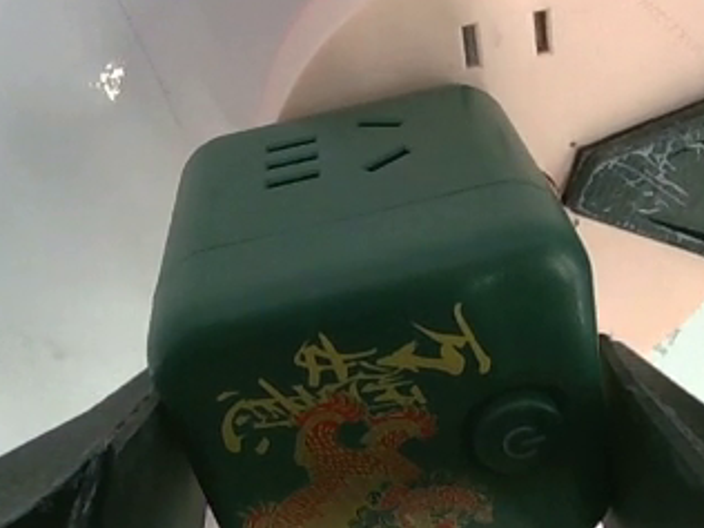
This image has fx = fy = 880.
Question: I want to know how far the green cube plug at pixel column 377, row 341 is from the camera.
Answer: Depth: 0.104 m.

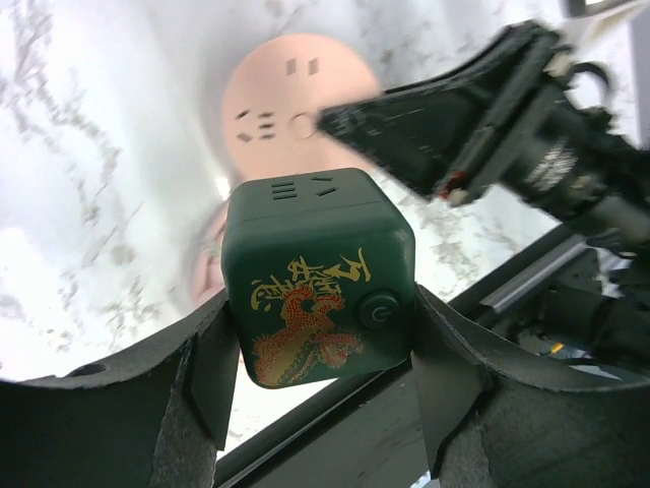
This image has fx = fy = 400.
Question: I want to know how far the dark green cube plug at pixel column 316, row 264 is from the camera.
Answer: Depth: 0.105 m.

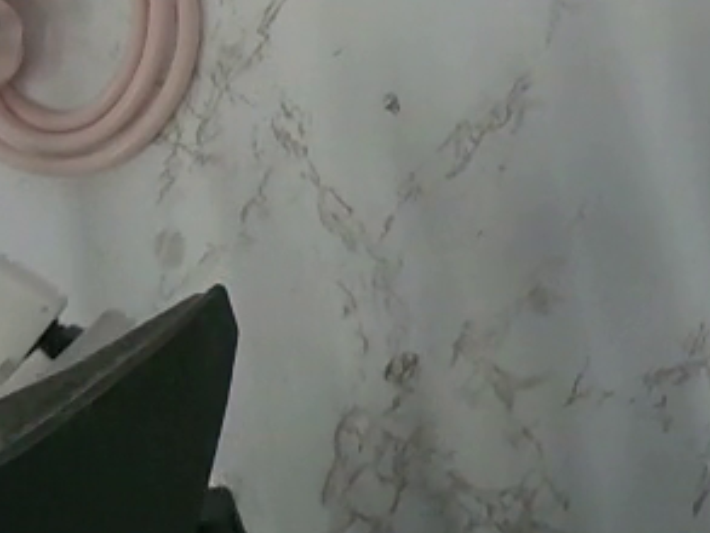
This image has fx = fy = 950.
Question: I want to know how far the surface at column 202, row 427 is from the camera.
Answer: Depth: 0.143 m.

